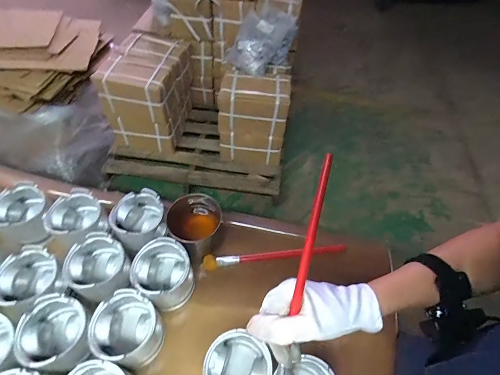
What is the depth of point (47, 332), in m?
0.422
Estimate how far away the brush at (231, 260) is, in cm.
58.4
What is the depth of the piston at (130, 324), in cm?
46.5
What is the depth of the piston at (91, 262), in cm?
51.5
